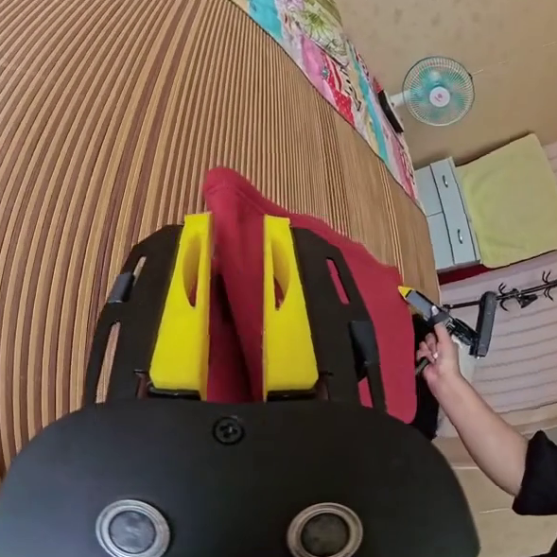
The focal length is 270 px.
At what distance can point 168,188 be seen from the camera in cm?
17.6

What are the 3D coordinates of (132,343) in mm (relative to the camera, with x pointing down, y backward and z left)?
(20, -70, 41)

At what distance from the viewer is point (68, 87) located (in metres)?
0.110

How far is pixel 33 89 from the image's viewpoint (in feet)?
0.298

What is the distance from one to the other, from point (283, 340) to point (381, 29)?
4.846ft

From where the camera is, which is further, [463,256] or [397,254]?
[463,256]

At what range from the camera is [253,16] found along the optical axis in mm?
315

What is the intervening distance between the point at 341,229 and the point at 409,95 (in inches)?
44.15

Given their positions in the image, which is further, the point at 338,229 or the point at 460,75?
the point at 460,75

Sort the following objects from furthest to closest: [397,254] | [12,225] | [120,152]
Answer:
[397,254] → [120,152] → [12,225]

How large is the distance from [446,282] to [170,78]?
8.068ft

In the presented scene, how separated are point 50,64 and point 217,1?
0.971ft

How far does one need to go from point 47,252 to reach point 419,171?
243.2 cm

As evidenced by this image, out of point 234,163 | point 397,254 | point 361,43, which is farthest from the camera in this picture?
point 361,43

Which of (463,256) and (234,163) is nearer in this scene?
(234,163)

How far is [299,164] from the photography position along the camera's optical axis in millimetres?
348

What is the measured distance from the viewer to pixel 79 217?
12.5 centimetres

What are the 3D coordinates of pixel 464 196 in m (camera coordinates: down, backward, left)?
(-0.561, -1.775, -1.497)

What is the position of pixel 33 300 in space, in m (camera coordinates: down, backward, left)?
(0.019, -0.104, 0.127)

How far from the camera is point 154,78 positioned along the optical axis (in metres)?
0.164

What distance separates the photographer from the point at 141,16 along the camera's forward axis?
0.147 metres

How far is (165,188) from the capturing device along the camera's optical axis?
174 mm

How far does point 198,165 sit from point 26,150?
0.133 metres
